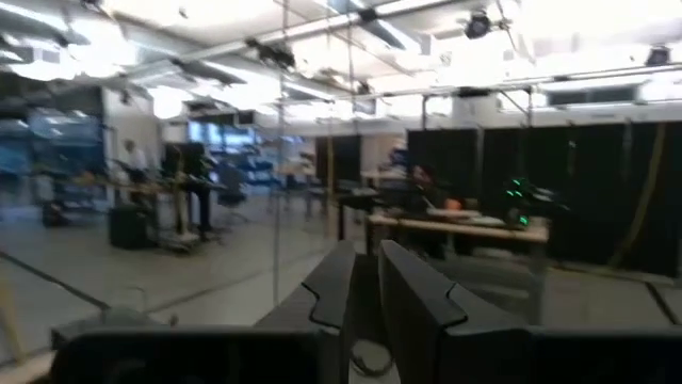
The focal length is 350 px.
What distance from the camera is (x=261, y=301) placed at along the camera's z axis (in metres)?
3.079

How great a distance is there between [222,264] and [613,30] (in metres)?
5.255

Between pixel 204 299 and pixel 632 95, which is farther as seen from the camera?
pixel 632 95

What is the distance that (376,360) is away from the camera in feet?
7.328

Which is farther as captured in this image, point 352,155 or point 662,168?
point 662,168

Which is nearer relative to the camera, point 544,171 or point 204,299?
point 204,299

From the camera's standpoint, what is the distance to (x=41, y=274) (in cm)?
362.3

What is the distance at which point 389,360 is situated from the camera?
2.228 m

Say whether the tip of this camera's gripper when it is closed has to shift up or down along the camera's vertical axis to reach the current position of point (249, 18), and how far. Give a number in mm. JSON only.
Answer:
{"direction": "up", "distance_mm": 1951}

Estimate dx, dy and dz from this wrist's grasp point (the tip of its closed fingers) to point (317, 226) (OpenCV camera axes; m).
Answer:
(-0.344, 0.477, 5.369)

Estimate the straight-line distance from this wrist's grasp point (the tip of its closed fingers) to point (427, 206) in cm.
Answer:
308.0

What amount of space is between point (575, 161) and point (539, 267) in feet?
8.804

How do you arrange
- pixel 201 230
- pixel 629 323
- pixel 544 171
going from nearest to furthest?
pixel 629 323
pixel 544 171
pixel 201 230

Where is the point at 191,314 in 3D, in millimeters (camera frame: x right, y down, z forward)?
(-1195, 967, 2812)

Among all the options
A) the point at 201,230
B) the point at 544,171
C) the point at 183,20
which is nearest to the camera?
the point at 183,20

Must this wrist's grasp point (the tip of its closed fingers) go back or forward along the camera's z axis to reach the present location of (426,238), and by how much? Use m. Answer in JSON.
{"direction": "forward", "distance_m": 2.886}

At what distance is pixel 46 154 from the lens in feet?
16.046

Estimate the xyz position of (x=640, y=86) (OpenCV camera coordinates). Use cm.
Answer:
(371.3, -132.5, 422.1)

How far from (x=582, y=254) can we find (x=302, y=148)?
13.324 ft

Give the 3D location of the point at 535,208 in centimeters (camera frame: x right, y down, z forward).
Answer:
(150.1, 10.2, 262.9)

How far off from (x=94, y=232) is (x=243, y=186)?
2309 millimetres

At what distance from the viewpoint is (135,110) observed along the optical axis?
501.4 centimetres

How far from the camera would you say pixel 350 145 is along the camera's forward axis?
324.1 cm

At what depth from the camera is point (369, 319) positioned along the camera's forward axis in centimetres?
241.9

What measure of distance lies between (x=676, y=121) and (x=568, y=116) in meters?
1.037

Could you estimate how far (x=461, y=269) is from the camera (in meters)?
2.581

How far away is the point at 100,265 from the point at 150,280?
895mm
